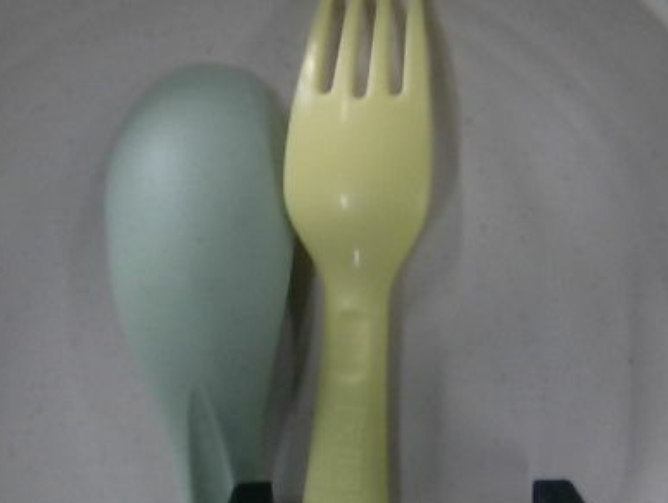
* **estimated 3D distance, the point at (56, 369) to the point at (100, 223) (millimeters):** 31
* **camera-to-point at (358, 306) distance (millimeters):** 146
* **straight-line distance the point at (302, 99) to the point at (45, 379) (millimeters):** 78
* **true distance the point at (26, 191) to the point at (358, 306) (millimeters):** 69
